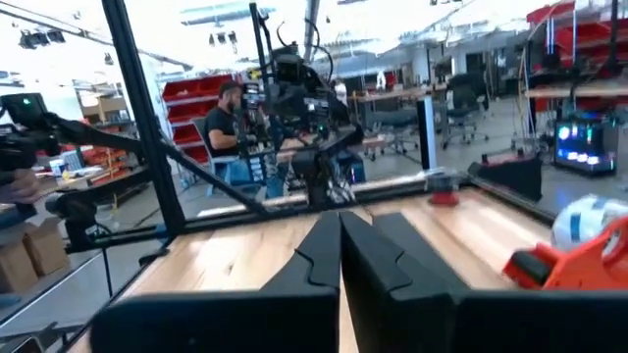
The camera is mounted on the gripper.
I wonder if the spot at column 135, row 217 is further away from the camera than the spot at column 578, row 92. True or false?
True
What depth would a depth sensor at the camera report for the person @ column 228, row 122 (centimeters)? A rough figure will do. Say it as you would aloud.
Two hundred seventy-four centimetres
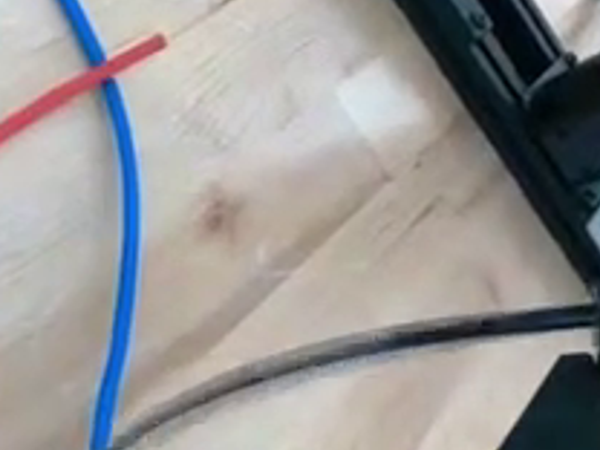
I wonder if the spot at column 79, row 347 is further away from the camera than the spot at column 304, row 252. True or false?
False
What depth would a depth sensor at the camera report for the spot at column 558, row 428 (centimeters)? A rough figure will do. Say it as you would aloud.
Eight centimetres
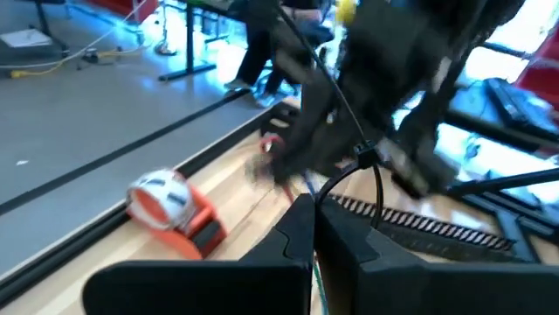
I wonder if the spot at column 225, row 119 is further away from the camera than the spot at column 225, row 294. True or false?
True
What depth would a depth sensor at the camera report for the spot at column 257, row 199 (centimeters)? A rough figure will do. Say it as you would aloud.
Fifty-five centimetres
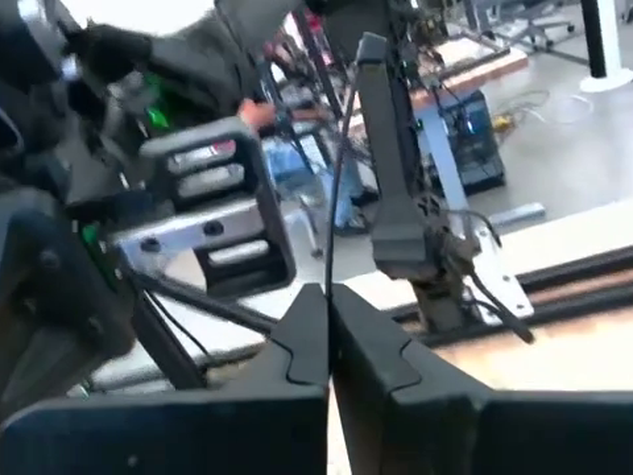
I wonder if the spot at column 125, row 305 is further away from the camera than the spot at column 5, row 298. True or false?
True
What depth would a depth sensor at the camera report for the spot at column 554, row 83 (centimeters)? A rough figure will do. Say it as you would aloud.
Three hundred thirty-seven centimetres
